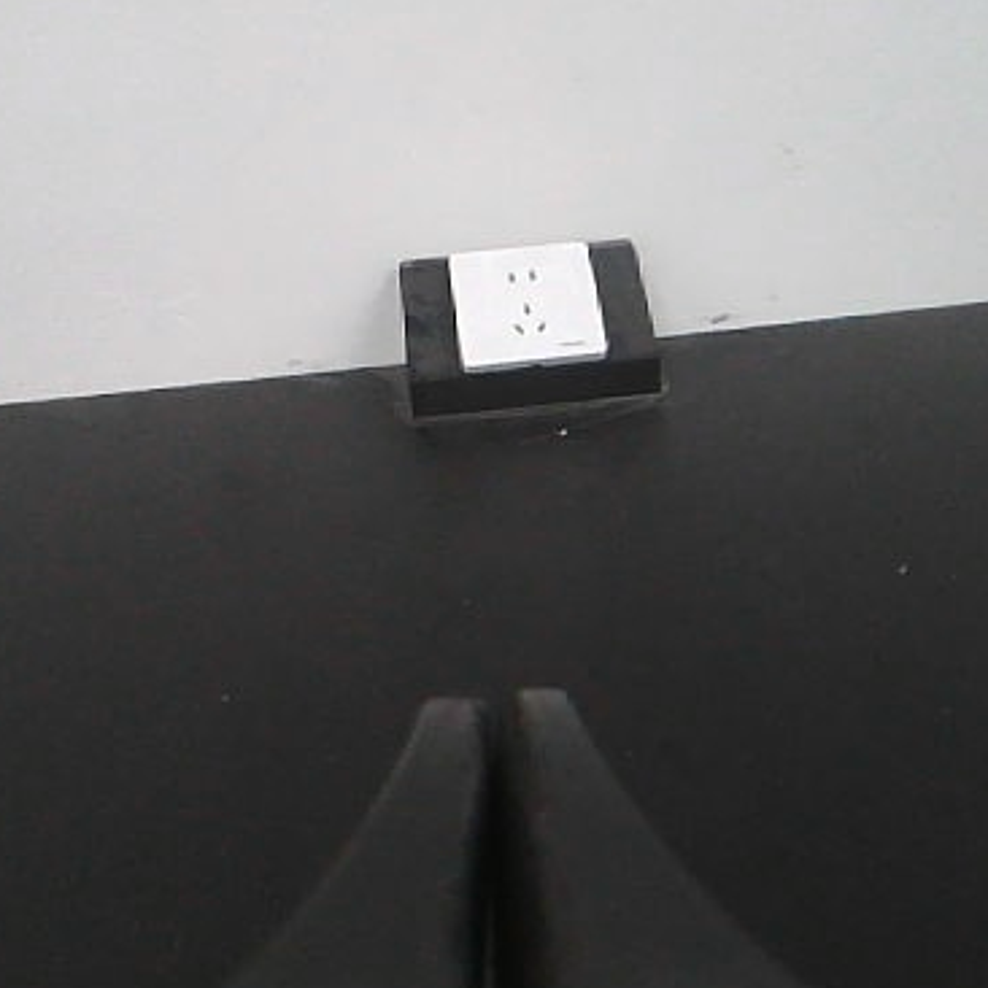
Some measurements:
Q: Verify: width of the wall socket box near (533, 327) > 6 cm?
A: Yep.
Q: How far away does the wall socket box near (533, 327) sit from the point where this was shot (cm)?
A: 77.2
